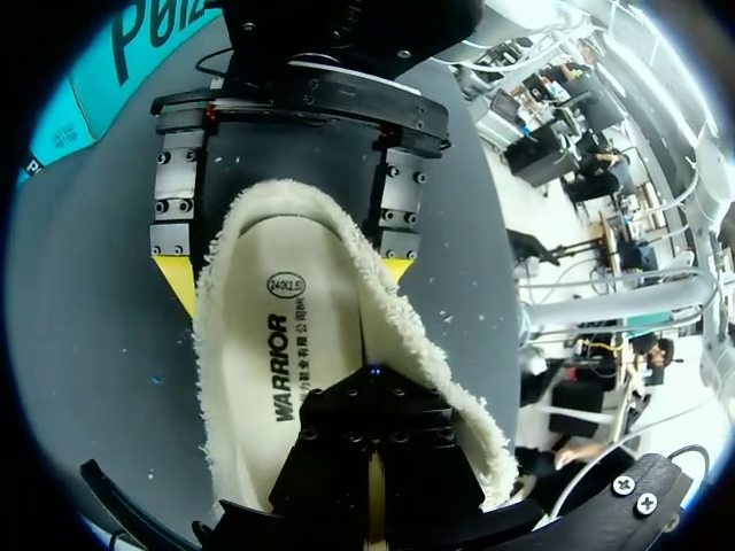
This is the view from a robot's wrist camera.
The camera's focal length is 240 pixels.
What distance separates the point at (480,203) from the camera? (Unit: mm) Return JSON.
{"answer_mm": 234}

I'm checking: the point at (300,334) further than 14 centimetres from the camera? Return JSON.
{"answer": false}

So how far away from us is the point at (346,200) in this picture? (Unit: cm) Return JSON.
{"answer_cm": 15.8}

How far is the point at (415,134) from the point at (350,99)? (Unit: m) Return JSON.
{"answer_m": 0.035}

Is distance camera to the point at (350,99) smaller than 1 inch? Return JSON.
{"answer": false}

